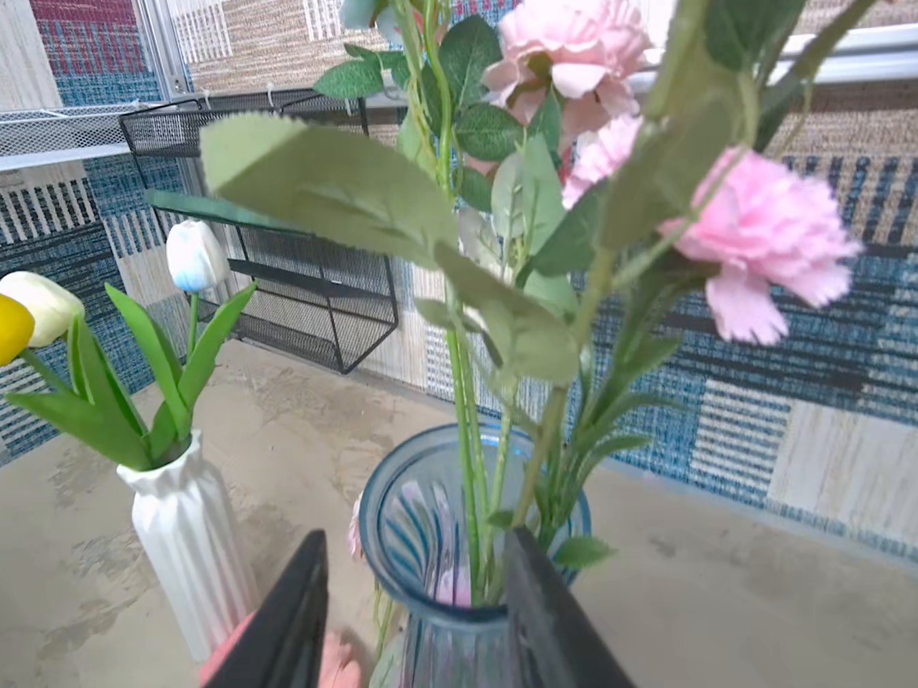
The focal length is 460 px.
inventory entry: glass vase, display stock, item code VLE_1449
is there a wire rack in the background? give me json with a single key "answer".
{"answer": "yes"}
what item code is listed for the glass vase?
the glass vase's item code is VLE_1449.
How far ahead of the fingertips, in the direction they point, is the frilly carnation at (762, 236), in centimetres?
Along the gripper's pointing direction, the frilly carnation at (762, 236) lies ahead of the fingertips by 4.0 centimetres.
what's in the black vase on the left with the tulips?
that vase is white, not black; it just holds the tulips
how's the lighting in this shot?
it's bright and fairly even, with a slightly washed-out look.
